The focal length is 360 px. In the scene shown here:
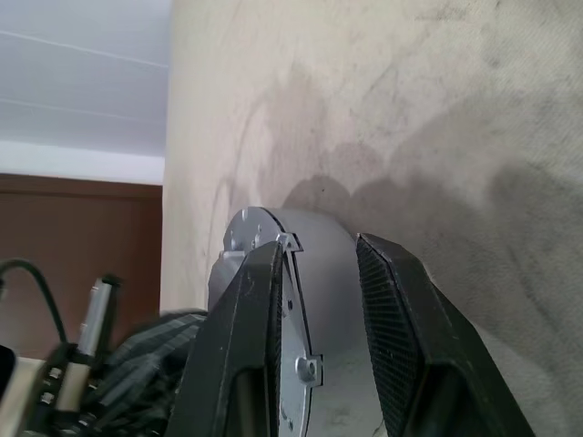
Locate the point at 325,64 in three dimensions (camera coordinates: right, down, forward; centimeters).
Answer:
(1.8, -7.0, 16.3)

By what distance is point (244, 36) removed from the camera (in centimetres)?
26.8

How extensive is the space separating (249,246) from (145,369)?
66 mm

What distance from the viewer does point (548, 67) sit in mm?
76

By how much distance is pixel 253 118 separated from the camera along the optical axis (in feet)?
0.81

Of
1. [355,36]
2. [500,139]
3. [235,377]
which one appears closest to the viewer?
[235,377]

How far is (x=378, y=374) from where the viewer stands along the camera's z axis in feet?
0.27

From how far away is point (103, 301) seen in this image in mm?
185

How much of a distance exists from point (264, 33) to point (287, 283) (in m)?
0.19

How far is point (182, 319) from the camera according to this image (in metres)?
0.14

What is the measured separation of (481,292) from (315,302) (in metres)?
0.04

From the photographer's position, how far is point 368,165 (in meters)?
0.13

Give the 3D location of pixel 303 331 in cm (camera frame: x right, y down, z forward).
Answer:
(0.4, 2.9, 9.3)

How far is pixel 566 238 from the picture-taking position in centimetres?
7.2

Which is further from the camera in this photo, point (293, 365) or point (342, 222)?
point (342, 222)

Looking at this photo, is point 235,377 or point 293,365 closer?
point 235,377

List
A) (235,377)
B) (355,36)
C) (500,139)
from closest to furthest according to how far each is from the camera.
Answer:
1. (235,377)
2. (500,139)
3. (355,36)

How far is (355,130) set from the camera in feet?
0.46

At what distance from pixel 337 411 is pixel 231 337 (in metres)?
0.05

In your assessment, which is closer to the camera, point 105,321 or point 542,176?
point 542,176

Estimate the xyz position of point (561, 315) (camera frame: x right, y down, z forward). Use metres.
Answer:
(0.056, 0.020, 0.072)

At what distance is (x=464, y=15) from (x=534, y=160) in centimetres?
4.5

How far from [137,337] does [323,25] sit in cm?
16.2
